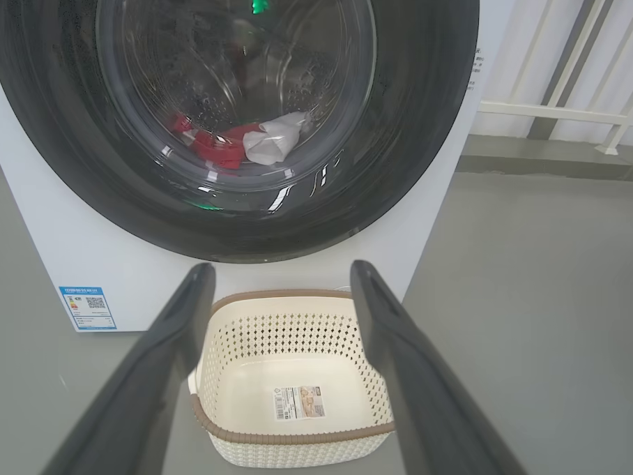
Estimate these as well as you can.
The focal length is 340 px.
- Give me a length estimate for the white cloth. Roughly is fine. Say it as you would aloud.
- four inches
